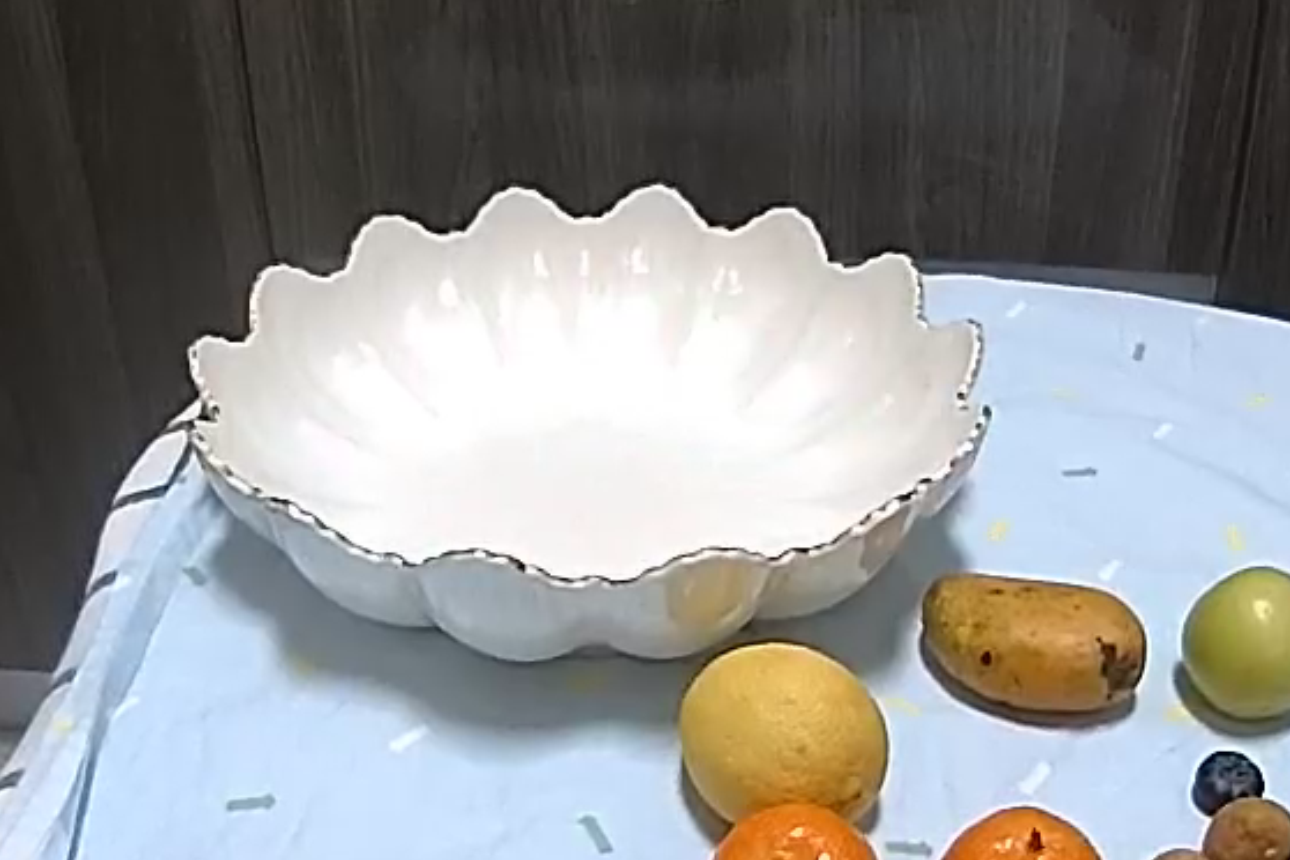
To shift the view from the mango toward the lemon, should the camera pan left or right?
left
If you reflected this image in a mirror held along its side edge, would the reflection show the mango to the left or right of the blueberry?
right
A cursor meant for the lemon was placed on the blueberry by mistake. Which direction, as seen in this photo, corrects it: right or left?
left
